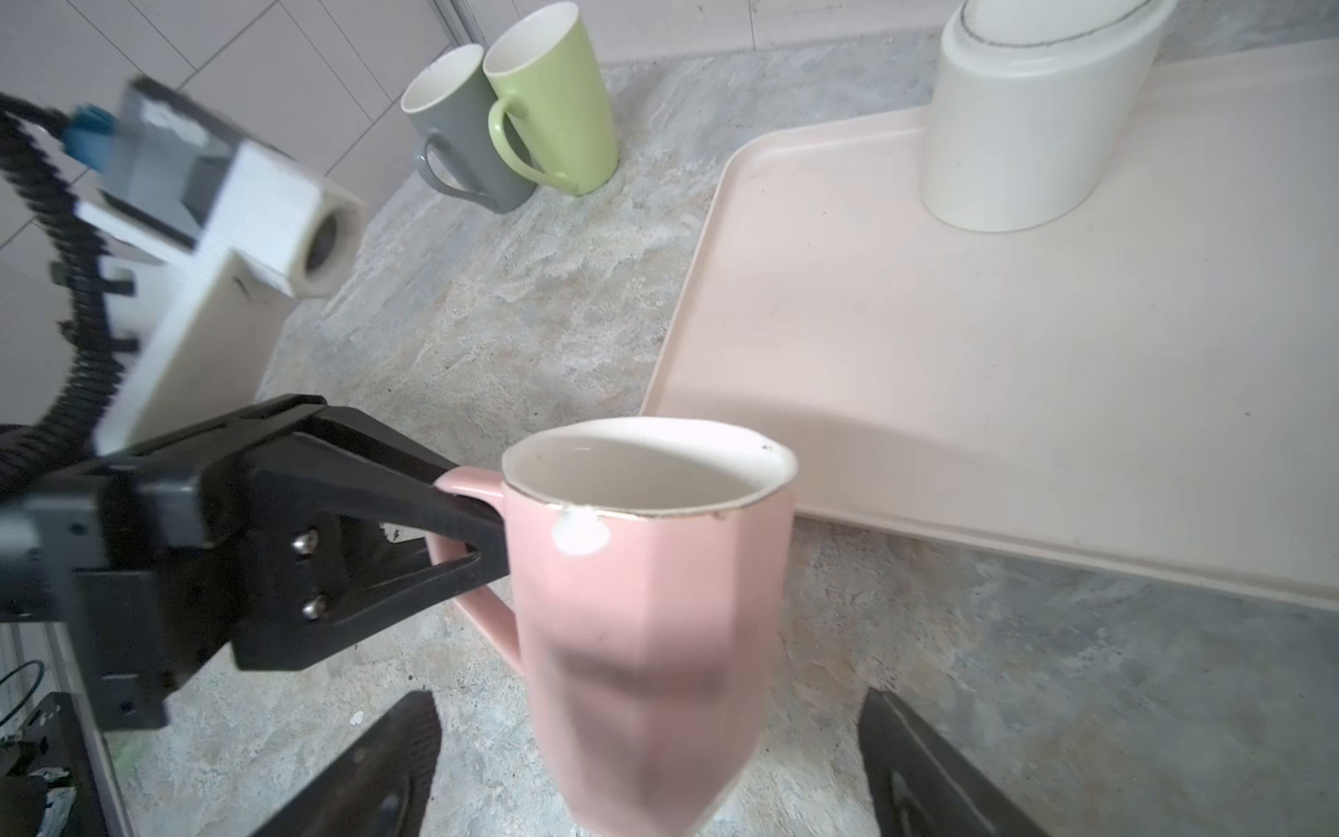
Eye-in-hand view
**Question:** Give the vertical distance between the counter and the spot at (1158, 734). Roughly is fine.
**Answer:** 0 inches.

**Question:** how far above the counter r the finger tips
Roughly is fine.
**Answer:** 5 inches.

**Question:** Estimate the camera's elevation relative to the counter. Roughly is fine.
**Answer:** 9 inches.

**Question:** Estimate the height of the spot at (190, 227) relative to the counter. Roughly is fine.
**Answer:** 8 inches.

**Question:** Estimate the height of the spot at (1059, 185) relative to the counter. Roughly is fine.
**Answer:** 1 inch.

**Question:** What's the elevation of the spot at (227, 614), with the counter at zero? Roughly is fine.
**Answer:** 5 inches.

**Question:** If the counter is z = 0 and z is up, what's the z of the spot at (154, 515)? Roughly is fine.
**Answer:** 7 inches.

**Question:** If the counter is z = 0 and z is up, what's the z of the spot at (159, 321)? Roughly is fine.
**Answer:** 7 inches.

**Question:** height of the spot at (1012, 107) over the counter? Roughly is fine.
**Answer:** 3 inches.

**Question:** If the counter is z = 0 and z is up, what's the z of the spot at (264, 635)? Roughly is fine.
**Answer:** 5 inches.

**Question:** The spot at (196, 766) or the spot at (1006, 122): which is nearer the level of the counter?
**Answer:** The spot at (196, 766).

